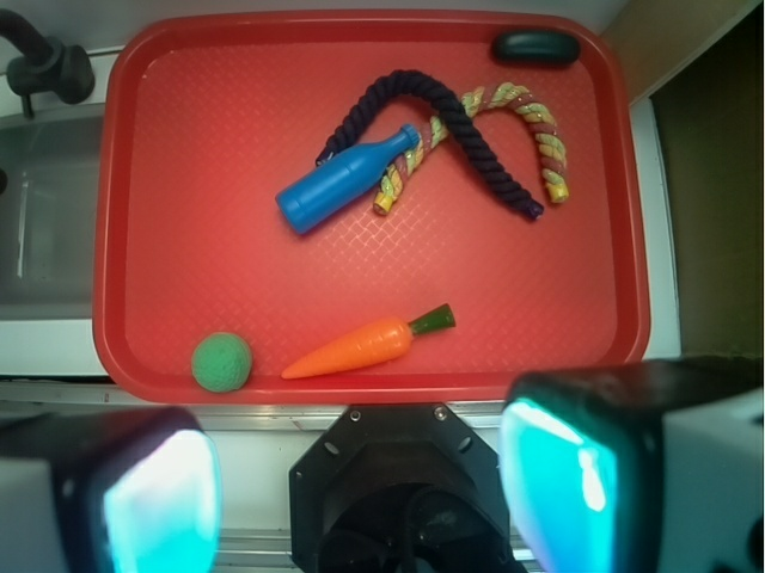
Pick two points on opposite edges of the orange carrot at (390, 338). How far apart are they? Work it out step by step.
Actual span ≈ 12.2 cm
Edges: (282, 375), (453, 318)
Span in the image = √((453 − 282)² + (375 − 318)²) = 180 px
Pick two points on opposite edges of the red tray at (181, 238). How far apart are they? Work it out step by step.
Actual span ≈ 39.3 cm
Edges: (98, 207), (638, 207)
Span in the image = 638 − 98 = 540 px
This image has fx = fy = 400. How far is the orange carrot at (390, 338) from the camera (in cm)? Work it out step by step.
Distance = focal length × actual span ÷ span in the image = 400 × 12.2 ÷ 180 = 27.1 cm
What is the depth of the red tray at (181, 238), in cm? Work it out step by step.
Distance = focal length × actual span ÷ span in the image = 400 × 39.3 ÷ 540 = 29.1 cm
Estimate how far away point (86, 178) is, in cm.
28.6
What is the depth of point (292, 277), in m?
0.281
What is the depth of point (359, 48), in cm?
29.8
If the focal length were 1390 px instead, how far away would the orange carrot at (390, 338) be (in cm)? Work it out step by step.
Distance = focal length × actual span ÷ span in the image = 1390 × 12.2 ÷ 180 = 94.2 cm
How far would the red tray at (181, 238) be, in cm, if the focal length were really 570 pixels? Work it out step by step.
Distance = focal length × actual span ÷ span in the image = 570 × 39.3 ÷ 540 = 41.5 cm
